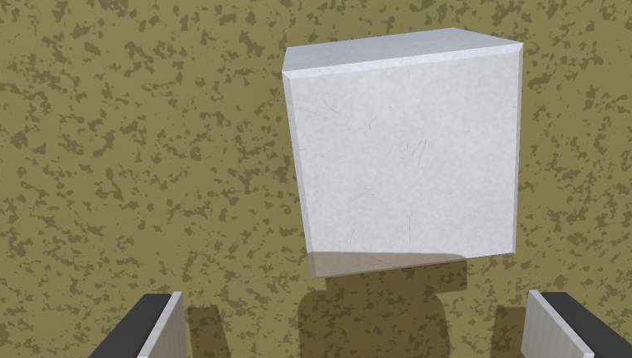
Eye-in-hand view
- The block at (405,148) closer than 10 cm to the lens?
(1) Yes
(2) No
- 1
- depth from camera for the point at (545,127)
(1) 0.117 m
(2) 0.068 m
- 1
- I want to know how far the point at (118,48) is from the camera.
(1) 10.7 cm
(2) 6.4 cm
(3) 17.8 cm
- 1
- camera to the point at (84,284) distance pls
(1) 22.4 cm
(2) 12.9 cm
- 2
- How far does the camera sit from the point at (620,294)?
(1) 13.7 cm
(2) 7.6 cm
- 1
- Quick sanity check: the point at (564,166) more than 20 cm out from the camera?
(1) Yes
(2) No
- 2
